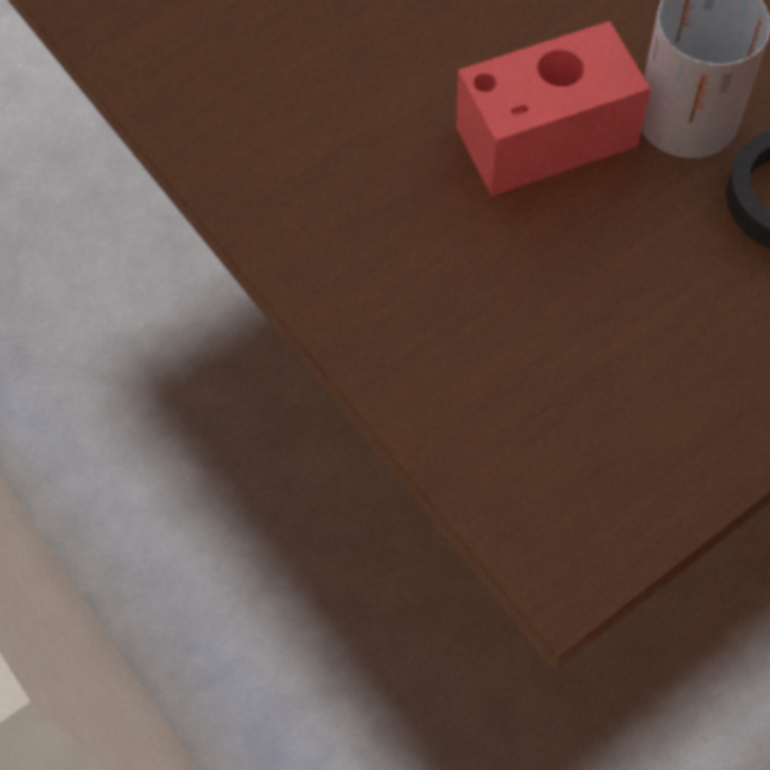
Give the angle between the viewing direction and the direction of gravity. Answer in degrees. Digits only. 27
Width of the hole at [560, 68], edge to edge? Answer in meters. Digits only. 0.036
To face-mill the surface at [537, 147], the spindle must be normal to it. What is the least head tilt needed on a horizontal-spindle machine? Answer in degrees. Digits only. 0
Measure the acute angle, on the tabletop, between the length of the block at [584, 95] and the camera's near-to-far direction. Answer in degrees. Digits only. 72
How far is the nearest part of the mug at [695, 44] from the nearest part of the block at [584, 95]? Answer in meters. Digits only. 0.010
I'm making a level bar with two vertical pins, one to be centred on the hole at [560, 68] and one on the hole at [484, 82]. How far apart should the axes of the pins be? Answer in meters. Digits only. 0.060
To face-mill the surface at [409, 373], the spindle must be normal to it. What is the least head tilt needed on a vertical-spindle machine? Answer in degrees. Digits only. 0
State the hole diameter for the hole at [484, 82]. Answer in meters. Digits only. 0.018
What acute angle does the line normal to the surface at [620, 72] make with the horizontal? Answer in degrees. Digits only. 90
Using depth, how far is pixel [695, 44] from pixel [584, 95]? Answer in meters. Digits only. 0.128
